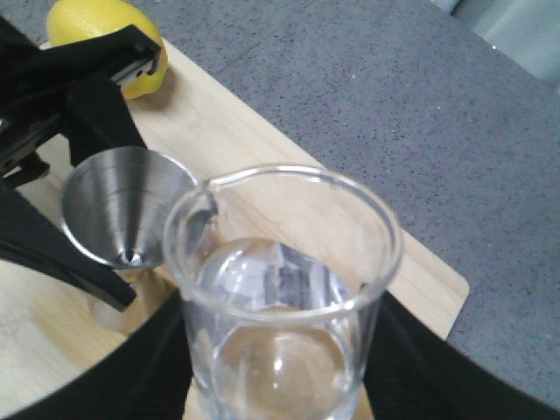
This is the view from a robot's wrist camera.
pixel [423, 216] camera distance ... 0.377 m
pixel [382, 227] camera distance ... 0.112 m
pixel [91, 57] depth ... 0.179 m
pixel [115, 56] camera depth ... 0.194 m
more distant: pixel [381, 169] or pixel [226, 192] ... Pixel [381, 169]
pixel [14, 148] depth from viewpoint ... 0.168 m
